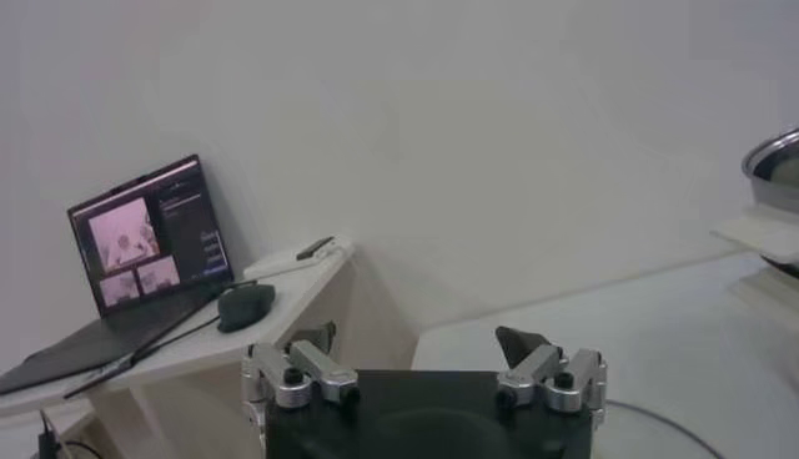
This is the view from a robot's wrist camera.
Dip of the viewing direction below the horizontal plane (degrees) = 13
